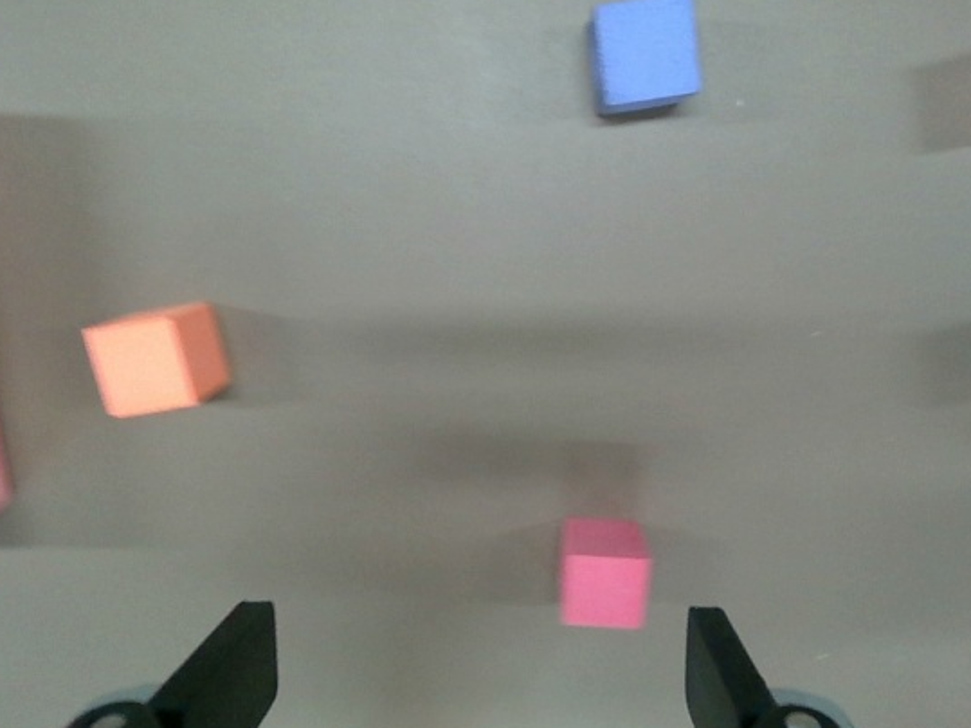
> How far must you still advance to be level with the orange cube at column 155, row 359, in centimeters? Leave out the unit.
30.5
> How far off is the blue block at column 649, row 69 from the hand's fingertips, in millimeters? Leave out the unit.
362
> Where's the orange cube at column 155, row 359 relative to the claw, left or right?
left
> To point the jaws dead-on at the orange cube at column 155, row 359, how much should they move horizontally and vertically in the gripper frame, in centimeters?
left 24.0 / up 3.4
